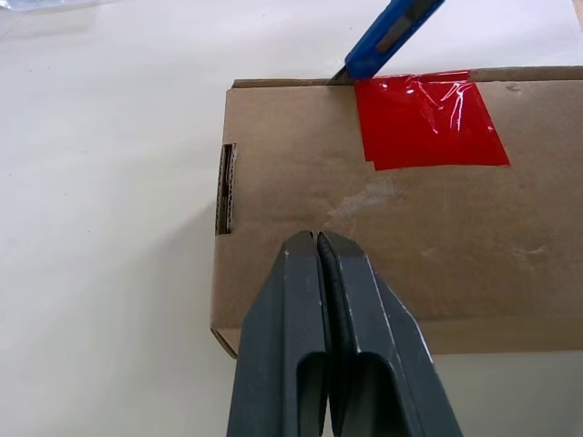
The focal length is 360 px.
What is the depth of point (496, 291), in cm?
9.2
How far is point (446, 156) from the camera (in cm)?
11.5
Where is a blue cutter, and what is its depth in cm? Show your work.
Position in the image: (391, 34)
Endpoints: (372, 24), (398, 49)
Size in the image = sqrt((398 - 372)^2 + (49 - 24)^2) = 36 px
Real size ≈ 1.2 cm
Depth = focal length * real size / size in the image = 360 * 1.2 / 36 = 12.0 cm
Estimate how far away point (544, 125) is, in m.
0.118
